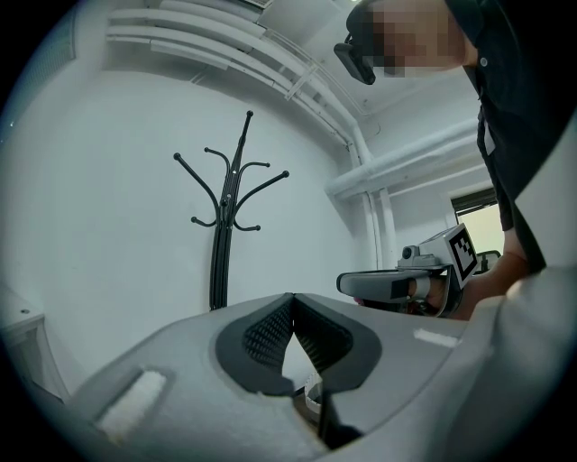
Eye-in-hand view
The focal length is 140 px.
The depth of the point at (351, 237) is 1.65 meters.
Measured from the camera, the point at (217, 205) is 0.41 meters away.
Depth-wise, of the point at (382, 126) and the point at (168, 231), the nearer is the point at (168, 231).
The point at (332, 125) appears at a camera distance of 1.41 meters.
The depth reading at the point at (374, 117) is 1.55 meters.
